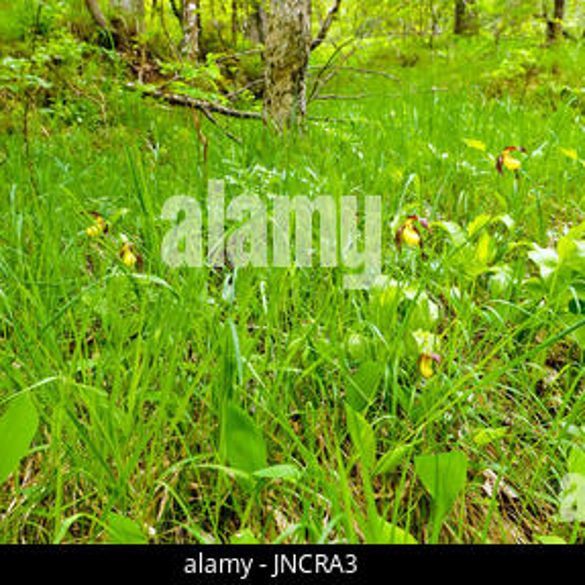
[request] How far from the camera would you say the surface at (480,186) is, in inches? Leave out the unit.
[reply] 94.4
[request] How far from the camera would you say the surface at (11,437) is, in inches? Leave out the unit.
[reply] 47.2
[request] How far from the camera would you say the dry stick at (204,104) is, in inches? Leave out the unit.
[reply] 126.6
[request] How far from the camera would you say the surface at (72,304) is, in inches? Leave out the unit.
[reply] 60.3
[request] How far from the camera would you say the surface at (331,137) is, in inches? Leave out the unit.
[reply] 111.3
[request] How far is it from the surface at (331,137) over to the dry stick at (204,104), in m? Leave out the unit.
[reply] 0.856
